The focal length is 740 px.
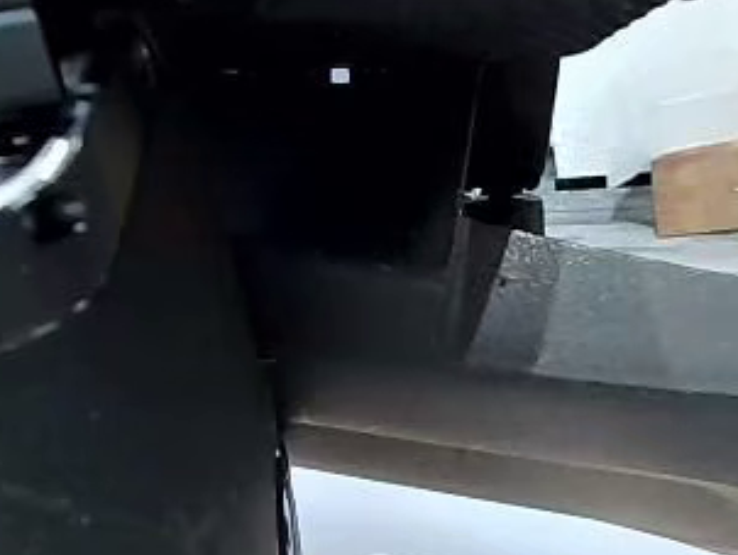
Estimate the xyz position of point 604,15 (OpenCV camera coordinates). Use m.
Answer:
(0.024, -0.027, 0.078)

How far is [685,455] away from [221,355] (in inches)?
2.64

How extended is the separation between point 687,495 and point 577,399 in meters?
0.03

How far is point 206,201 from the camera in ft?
0.26

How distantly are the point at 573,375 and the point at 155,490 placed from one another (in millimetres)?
55

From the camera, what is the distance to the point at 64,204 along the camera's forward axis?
62mm

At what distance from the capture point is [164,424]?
8.0cm

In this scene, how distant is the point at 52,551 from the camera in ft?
0.27

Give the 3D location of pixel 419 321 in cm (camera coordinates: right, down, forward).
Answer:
(0.6, 0.6, 9.7)

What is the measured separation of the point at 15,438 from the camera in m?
0.07

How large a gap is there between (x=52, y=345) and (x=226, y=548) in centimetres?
3.7

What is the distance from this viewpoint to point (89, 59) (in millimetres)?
65

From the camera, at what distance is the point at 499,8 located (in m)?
0.07

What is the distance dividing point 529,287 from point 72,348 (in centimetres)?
6.3

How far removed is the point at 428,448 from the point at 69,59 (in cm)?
8.6

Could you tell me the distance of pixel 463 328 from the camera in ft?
0.33

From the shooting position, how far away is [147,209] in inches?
2.84

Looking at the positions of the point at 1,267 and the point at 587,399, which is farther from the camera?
the point at 587,399

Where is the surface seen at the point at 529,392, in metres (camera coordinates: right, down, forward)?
(0.021, 0.015, 0.101)
